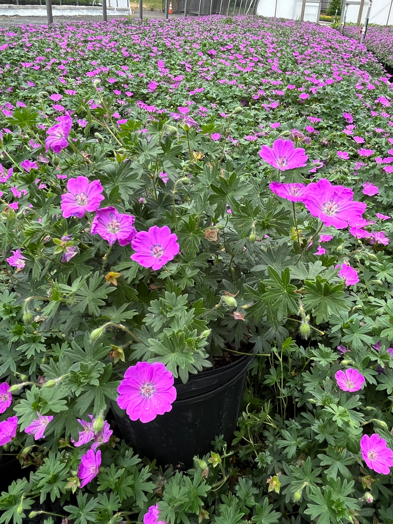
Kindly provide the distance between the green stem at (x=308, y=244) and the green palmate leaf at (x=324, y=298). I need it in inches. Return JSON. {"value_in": 1.9}
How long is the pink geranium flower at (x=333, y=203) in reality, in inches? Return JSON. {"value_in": 1.6}
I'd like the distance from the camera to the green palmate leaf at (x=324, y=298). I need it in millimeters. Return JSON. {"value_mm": 306}
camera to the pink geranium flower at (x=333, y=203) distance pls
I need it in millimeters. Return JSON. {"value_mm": 321}
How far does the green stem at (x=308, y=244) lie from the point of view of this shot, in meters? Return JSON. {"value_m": 0.339}
